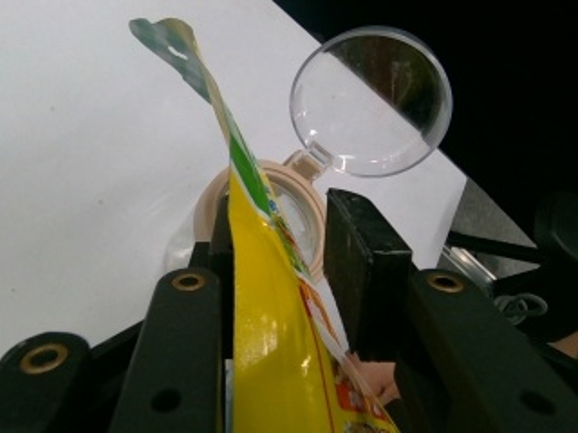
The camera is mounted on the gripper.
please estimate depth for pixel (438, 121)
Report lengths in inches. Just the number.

7.8

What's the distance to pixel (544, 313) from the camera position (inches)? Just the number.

17.3

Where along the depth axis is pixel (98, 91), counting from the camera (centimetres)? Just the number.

29.1

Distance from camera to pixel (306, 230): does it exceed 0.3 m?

no

